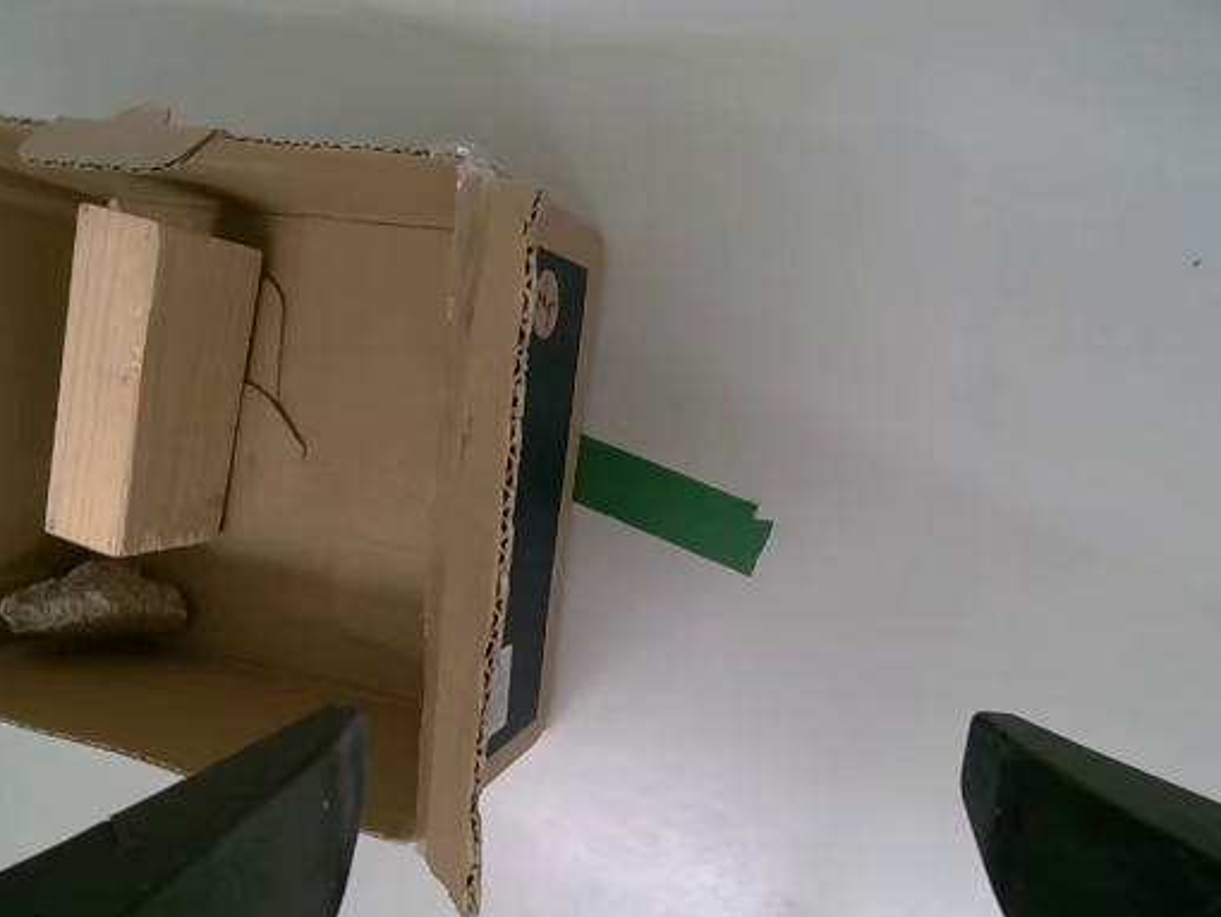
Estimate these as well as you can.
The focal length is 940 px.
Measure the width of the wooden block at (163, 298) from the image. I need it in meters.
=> approx. 0.064 meters
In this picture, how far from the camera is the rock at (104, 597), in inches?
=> approx. 14.8 inches
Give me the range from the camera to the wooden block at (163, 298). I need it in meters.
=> approx. 0.331 meters
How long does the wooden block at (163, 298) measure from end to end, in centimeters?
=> approx. 11.9 centimeters
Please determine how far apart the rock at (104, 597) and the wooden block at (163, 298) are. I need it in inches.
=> approx. 4.9 inches
